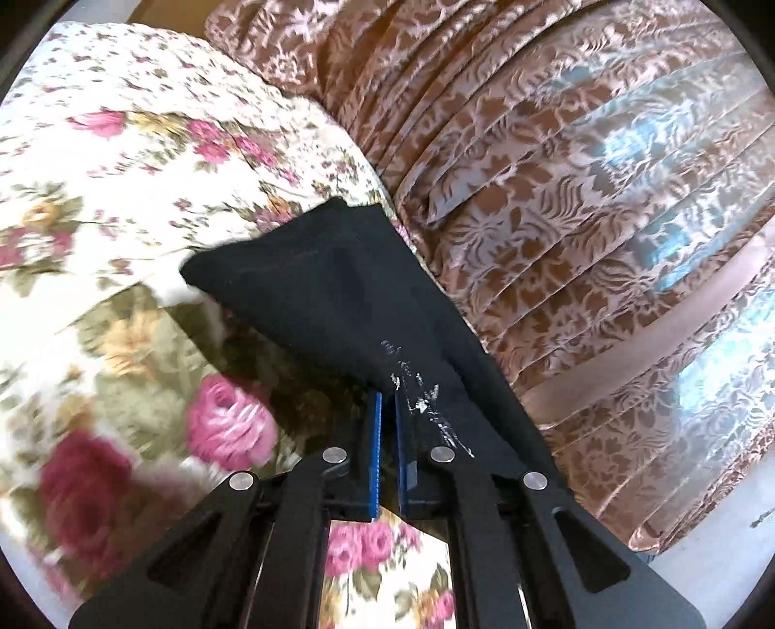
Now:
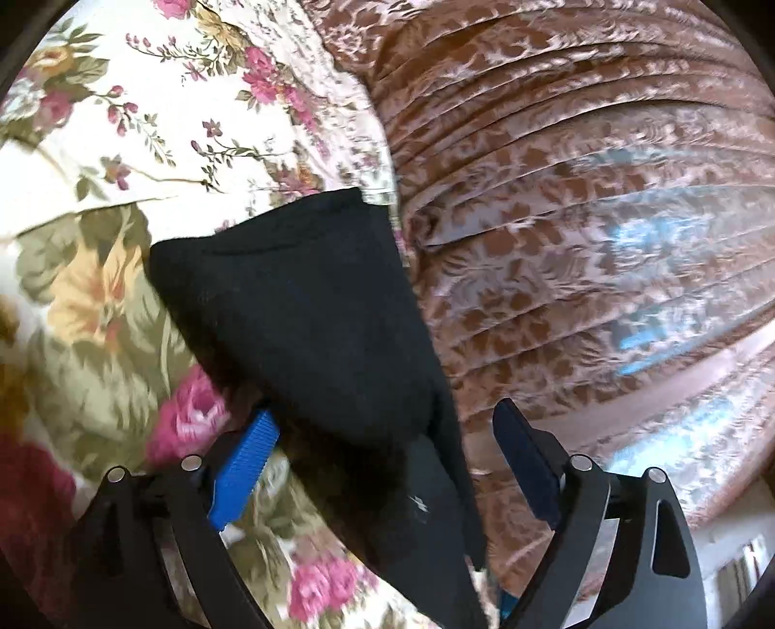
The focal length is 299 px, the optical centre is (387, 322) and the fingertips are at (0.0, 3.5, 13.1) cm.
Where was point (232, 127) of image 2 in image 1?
[199, 194]
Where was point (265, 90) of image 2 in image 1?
[216, 152]
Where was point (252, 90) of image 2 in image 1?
[205, 158]
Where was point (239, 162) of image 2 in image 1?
[214, 219]
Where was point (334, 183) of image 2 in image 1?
[312, 201]
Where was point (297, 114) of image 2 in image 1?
[254, 158]
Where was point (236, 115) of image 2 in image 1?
[199, 183]
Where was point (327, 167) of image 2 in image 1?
[300, 190]
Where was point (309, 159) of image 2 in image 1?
[278, 191]
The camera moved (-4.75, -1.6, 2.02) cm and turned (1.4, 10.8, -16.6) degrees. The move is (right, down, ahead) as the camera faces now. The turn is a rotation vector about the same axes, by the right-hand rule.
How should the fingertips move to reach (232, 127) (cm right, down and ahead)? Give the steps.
Match in image 1: (199, 194)
Lens distortion: too large to triangulate
Estimated depth ≈ 13.7 cm
Right of the camera ≈ -9.6 cm
Down from the camera ≈ -12.2 cm
Offset = (right, down, depth) - fingertips = (-9.6, -12.2, 13.7) - (0.0, 3.5, 13.1) = (-9.6, -15.7, 0.6) cm
Would the fingertips close on that exact spot? no
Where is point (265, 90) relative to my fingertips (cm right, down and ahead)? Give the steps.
Match in image 1: (216, 152)
Lens distortion: noticeable, but triangulation still works here
Corrected for the turn = (216, 152) rotated by (-1.4, -10.8, 16.6) degrees = (200, 88)
Disparity in x = 200 - 265 = -65 px
Pixels from centre = 200 - 387 = -187 px
Depth = (focal length × move right - pixels from centre × move ahead) / disparity = (299 × (-4.75) - (-187) × 2.02) / (-65) = (-1420.25 - (-377.74)) / (-65) = -1042.51 / (-65) = 16.0 cm
Right of the camera ≈ -9.2 cm
Down from the camera ≈ -17.6 cm
Offset = (right, down, depth) - fingertips = (-9.2, -17.6, 16.0) - (0.0, 3.5, 13.1) = (-9.2, -21.1, 2.9) cm
Would the fingertips close on that exact spot? no
